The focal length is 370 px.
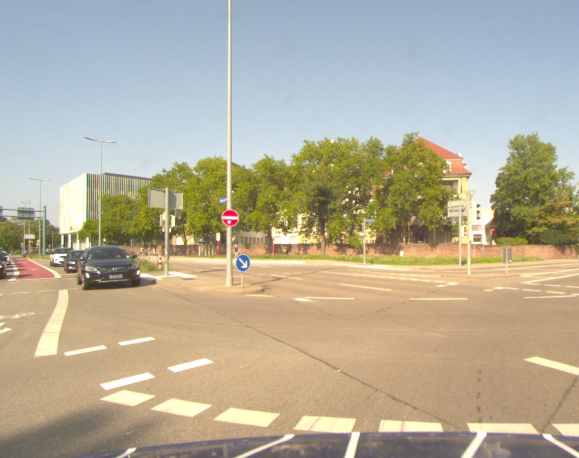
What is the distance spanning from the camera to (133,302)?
492 inches

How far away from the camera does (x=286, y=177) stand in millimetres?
62727

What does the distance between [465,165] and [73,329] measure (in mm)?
70904

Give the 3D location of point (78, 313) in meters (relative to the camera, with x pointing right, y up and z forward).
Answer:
(-5.37, -2.25, 10.94)

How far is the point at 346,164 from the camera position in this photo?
5423cm

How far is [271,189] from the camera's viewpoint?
61.2 metres

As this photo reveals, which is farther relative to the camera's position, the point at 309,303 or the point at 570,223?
the point at 570,223

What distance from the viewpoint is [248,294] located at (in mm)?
12273

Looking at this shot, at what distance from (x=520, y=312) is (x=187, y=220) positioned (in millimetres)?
73524

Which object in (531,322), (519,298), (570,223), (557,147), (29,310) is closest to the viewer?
(531,322)

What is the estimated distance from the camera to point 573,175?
5684 cm

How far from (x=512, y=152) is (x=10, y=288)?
7069 centimetres

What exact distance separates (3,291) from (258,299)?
11.7 metres

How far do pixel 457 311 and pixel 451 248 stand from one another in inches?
1937

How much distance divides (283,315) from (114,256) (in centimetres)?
1137

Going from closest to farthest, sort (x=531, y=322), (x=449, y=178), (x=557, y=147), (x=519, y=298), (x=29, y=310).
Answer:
(x=531, y=322) → (x=519, y=298) → (x=29, y=310) → (x=449, y=178) → (x=557, y=147)

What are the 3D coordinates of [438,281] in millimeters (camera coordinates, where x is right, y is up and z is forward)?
(6221, -2168, 14454)

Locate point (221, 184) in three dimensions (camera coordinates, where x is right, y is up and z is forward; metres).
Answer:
(-10.93, 7.63, 68.08)

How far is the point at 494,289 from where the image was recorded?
38.1 feet

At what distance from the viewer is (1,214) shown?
59110 mm

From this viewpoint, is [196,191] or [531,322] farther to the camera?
[196,191]

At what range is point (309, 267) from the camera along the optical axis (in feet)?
84.7

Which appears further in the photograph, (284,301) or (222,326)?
(284,301)
